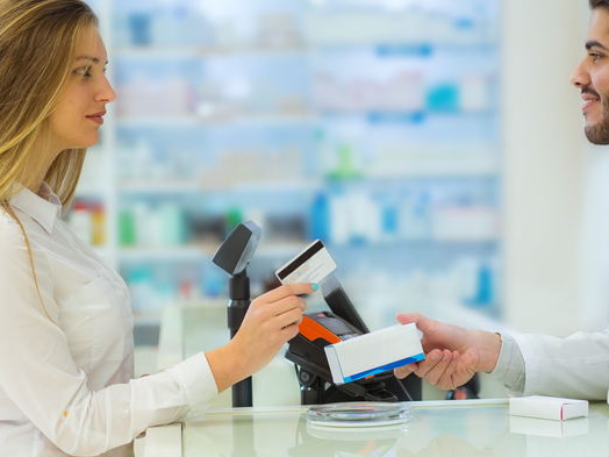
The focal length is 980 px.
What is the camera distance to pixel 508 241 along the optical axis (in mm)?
5420

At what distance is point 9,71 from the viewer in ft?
5.27

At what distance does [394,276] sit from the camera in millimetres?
5707

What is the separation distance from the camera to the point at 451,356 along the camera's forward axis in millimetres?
1791

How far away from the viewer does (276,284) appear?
1.72 m

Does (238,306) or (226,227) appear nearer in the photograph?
(238,306)

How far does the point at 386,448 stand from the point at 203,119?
13.5 ft

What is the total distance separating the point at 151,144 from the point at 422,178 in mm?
1528

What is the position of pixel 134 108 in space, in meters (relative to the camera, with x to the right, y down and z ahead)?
(-0.89, -0.63, 5.33)

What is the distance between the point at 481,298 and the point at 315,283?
4.15 metres

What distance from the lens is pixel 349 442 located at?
56.3 inches

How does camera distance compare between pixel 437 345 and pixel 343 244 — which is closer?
pixel 437 345

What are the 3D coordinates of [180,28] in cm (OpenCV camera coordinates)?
(-65, -106, 540)

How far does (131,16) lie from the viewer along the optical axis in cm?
536

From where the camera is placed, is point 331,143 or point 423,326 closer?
point 423,326

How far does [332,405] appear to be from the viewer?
1614 mm

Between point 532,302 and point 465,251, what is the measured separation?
0.54 meters

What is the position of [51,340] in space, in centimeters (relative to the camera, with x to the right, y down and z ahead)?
(-38, 17, 150)

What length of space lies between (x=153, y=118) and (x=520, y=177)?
6.59ft

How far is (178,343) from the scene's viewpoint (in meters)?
2.34

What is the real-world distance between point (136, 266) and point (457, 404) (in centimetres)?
405
